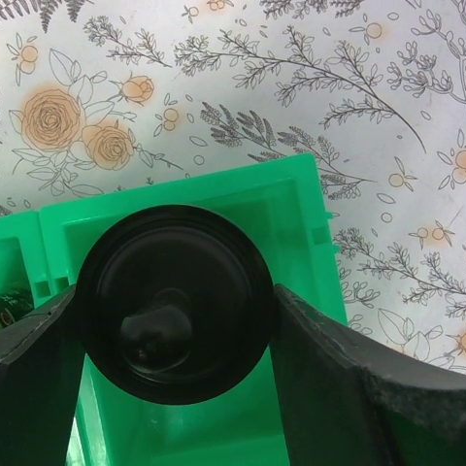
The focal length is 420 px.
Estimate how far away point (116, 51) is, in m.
0.257
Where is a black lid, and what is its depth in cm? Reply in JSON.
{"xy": [174, 306], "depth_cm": 9.7}
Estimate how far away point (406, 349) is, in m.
0.249
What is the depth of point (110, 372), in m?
0.128
